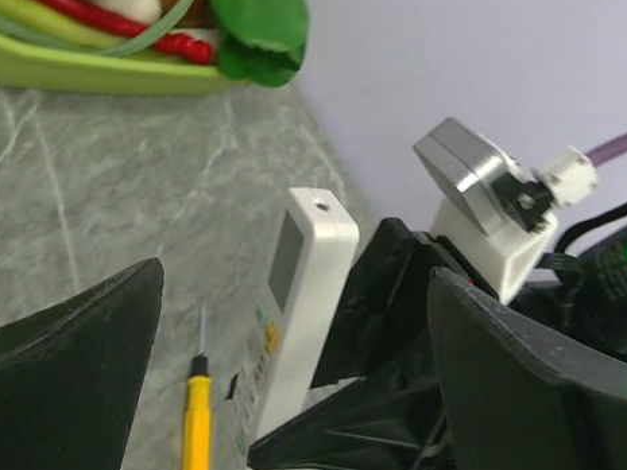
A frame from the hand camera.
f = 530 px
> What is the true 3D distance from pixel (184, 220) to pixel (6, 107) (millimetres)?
Around 175 millimetres, point to point.
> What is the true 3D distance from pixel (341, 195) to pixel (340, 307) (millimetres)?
Around 457 millimetres, point to point.
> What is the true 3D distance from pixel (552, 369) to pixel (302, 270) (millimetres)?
Around 122 millimetres, point to point.
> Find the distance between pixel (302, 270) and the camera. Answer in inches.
It's 7.6 inches away.
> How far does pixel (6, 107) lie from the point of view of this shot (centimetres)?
Approximately 41.5 centimetres.
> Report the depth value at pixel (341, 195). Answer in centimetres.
71.5 centimetres, roughly.
